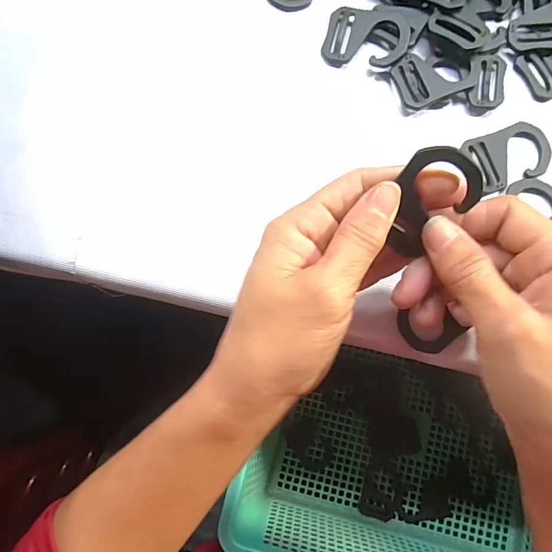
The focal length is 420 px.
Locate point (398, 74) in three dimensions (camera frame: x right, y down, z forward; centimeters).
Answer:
(7.4, -12.0, 25.6)

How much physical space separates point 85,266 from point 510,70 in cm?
28.4

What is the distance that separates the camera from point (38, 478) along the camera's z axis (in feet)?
1.234

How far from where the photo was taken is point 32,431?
38.8 centimetres

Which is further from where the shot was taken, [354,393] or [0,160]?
[354,393]

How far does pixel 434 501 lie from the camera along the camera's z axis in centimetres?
39.4

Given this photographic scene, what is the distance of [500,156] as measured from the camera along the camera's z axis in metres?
0.245

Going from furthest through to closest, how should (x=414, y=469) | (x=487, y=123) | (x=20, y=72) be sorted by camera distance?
(x=414, y=469), (x=20, y=72), (x=487, y=123)

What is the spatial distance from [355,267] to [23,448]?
37.3 centimetres

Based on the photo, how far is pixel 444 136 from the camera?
25.1 cm

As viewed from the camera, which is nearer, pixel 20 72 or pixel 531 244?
pixel 531 244

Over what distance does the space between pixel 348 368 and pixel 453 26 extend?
1.002ft

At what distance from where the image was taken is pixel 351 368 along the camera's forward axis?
431 millimetres

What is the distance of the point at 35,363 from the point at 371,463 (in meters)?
0.342

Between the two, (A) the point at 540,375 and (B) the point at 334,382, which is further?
(B) the point at 334,382

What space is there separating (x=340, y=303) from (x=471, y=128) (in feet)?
0.525

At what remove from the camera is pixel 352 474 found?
406 millimetres

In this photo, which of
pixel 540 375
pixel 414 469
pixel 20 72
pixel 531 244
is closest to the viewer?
pixel 540 375

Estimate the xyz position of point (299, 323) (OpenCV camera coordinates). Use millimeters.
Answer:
(10, 19, 161)

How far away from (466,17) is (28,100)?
275 millimetres

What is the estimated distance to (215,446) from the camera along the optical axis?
18.4cm

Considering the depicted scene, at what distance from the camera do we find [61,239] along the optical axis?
0.259 m

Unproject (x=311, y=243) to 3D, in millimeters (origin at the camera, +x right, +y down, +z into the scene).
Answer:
(16, -13, 177)
